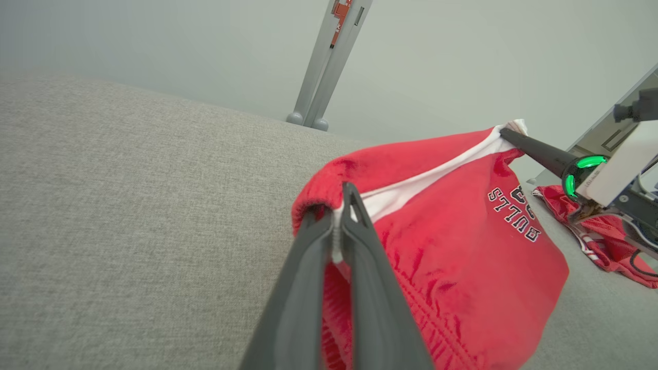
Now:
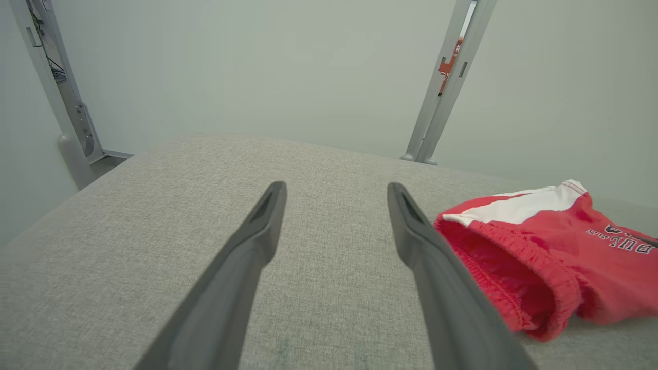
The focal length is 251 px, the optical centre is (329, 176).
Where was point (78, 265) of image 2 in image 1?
out of view
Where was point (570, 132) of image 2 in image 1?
[450, 102]
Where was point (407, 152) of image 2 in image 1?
[295, 109]
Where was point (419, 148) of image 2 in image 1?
[309, 105]
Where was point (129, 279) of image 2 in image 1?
out of view
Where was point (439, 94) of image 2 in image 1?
[331, 46]
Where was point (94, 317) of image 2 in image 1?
out of view
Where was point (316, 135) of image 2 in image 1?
[176, 78]
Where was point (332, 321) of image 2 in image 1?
out of view
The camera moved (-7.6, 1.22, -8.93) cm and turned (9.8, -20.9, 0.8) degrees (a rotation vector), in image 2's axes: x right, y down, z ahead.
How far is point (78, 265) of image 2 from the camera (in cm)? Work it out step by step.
Match in image 1: out of view, so can't triangulate
Depth ≈ 18.6 cm
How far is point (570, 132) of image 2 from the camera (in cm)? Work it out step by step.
Match in image 1: (450, 102)
Lens distortion: too large to triangulate
Depth ≈ 63.3 cm
